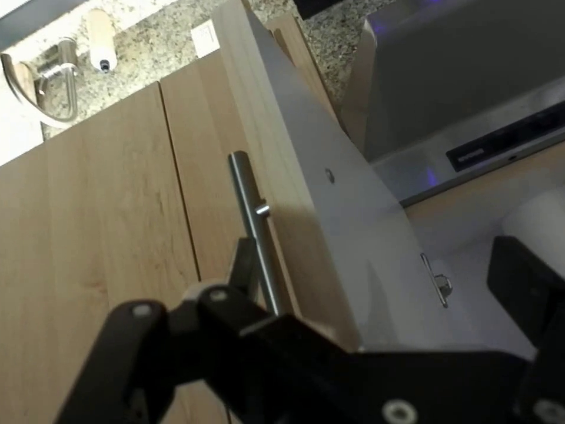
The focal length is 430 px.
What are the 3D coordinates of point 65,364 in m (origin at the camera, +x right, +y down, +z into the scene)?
(-0.303, 0.214, 0.614)

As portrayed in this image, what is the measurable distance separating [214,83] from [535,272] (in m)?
0.628

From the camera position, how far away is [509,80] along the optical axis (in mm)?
484

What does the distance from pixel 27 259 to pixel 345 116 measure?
54.9cm

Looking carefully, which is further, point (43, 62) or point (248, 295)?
point (43, 62)

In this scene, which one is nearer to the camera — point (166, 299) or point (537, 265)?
point (537, 265)

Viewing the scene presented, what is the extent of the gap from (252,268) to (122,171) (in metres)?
0.616

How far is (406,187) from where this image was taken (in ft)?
1.691

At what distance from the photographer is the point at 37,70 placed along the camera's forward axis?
1.256 meters

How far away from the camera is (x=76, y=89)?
4.148ft

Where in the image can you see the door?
[345,199]

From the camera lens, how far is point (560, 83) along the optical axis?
0.491 meters

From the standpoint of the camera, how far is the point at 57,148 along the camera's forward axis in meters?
0.769

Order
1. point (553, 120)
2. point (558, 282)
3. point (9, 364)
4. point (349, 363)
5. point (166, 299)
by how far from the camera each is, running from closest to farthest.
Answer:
point (349, 363) < point (558, 282) < point (553, 120) < point (166, 299) < point (9, 364)

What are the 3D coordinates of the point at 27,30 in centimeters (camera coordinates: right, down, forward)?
(-71.8, -51.2, 124.4)

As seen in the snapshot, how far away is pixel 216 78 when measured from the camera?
2.261 ft

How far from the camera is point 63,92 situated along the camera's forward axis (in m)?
1.238

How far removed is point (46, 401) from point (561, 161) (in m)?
0.739
